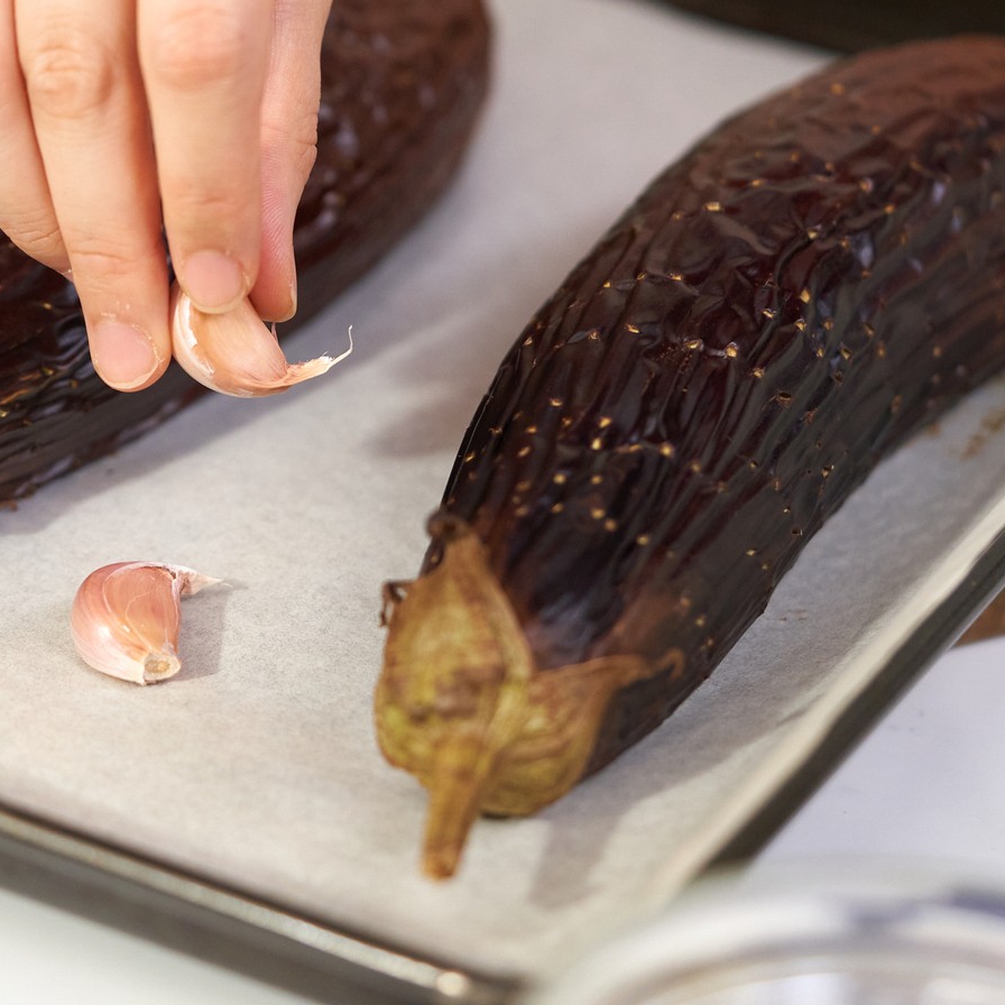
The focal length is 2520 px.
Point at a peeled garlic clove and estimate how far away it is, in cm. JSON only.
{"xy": [238, 351], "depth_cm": 42.3}
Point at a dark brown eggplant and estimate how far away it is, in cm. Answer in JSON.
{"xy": [9, 329], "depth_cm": 47.1}
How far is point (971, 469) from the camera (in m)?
0.498
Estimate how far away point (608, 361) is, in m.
0.439
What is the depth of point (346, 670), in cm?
44.2
